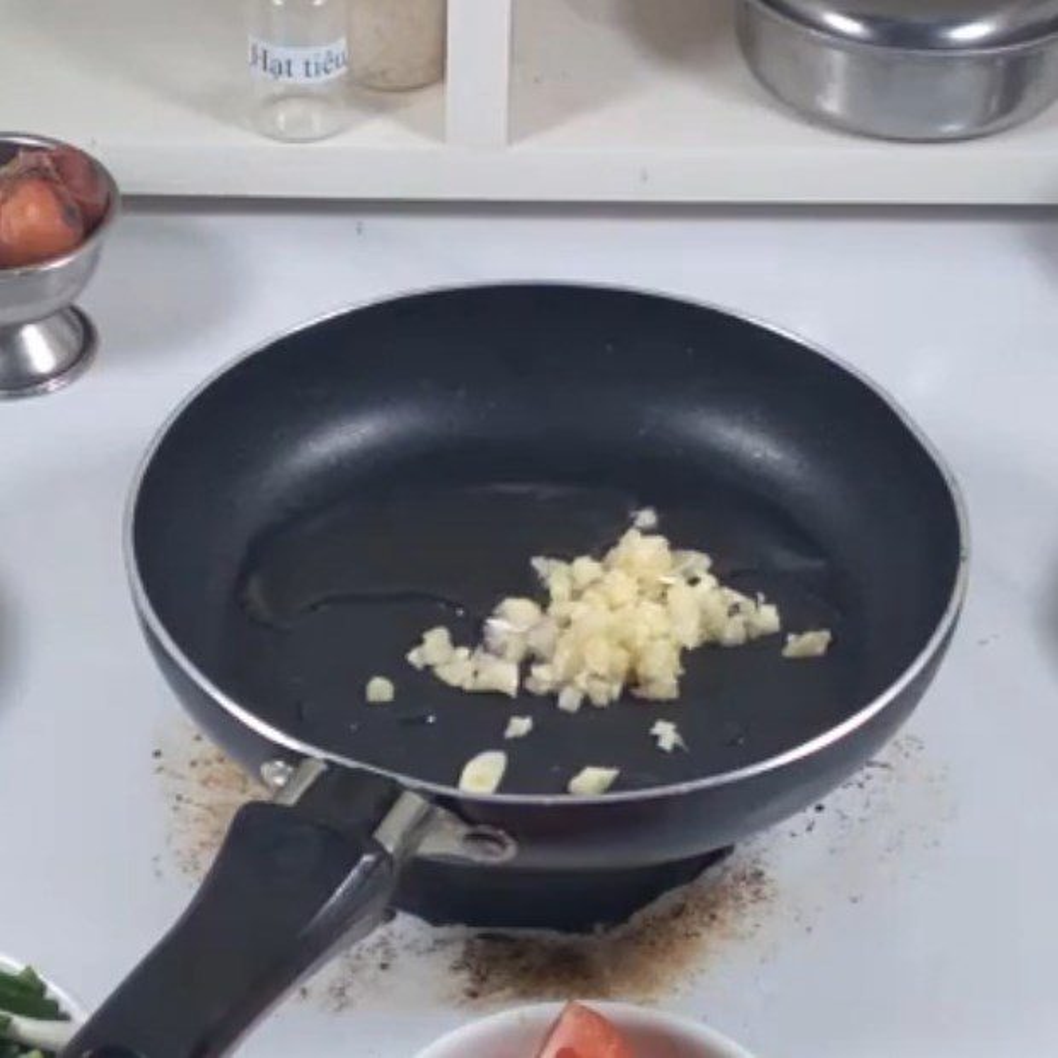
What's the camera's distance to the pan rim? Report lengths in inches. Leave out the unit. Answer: 32
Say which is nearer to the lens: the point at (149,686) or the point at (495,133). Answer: point at (149,686)
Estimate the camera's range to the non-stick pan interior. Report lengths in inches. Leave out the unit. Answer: 40
